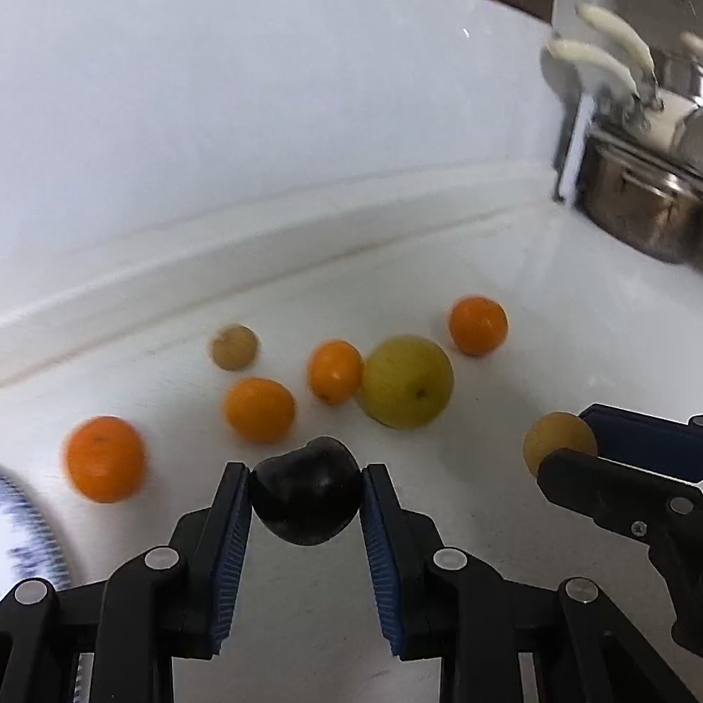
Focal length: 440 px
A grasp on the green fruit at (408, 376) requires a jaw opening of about 1.8 in.
